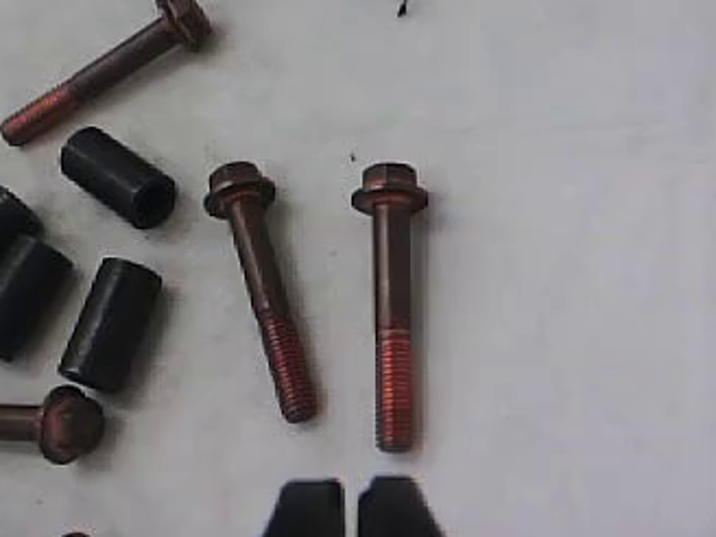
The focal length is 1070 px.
- how far away is the spot at pixel (252, 527) from the camera in this shot
- 29.8 centimeters.
- Find the depth of the spot at pixel (182, 14).
- 37.3 centimeters.
- Does the spot at pixel (627, 520) or the spot at pixel (339, 215) sit farther from the camera?
- The spot at pixel (339, 215).
